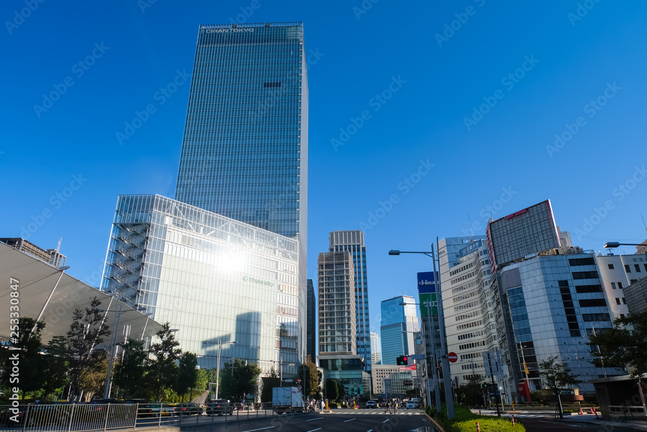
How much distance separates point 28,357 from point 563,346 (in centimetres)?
8851

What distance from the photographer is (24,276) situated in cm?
2602

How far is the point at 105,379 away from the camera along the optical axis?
50562 millimetres

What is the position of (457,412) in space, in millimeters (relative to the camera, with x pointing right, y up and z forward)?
(8245, -12098, 24281)

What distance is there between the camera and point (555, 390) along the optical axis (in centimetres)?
4328

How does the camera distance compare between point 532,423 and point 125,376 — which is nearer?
point 532,423

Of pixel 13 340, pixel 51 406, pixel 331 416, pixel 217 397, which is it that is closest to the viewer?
pixel 51 406

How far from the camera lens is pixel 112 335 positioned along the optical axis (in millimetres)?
45000

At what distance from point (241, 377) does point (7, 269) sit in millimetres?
59014

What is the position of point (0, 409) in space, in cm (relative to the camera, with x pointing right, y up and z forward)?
(-1261, -756, 1538)

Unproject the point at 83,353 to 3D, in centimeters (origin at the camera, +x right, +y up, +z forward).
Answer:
(-2060, -1179, 3381)

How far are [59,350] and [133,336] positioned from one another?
19.4 m

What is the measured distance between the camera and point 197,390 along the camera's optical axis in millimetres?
71562

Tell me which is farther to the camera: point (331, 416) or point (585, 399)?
point (585, 399)

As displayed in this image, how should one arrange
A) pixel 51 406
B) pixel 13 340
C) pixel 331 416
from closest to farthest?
pixel 51 406 → pixel 13 340 → pixel 331 416

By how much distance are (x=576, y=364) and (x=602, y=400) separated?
50.1 m

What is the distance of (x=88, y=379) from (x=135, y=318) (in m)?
9.98

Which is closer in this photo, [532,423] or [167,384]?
[532,423]

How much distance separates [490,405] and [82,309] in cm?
7219

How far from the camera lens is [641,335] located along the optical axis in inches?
869

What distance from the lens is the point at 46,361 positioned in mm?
29156

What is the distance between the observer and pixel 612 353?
23.4 metres

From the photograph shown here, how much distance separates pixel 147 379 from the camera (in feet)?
145
